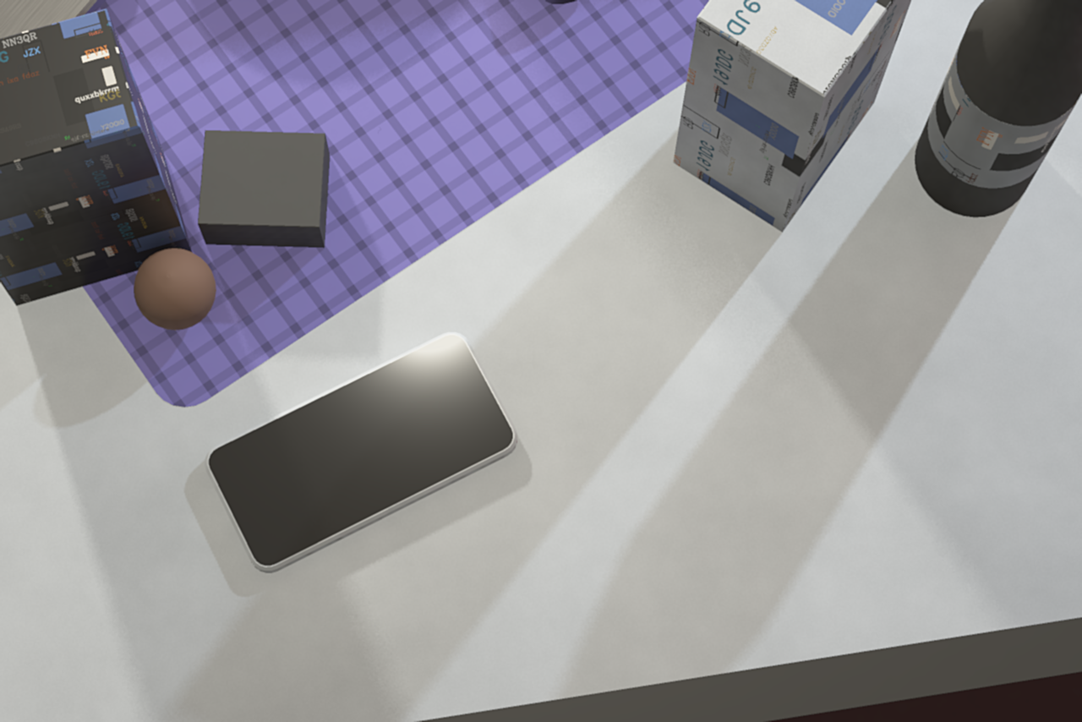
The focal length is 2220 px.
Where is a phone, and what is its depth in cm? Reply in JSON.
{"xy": [360, 451], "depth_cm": 107.2}
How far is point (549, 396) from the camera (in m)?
1.09
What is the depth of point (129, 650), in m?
1.05
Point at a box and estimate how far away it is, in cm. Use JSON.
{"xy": [780, 94], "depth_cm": 98.3}
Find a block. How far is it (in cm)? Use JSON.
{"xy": [264, 188], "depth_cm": 109.0}
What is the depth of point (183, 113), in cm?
113.3
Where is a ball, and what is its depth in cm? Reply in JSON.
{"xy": [174, 289], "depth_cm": 106.4}
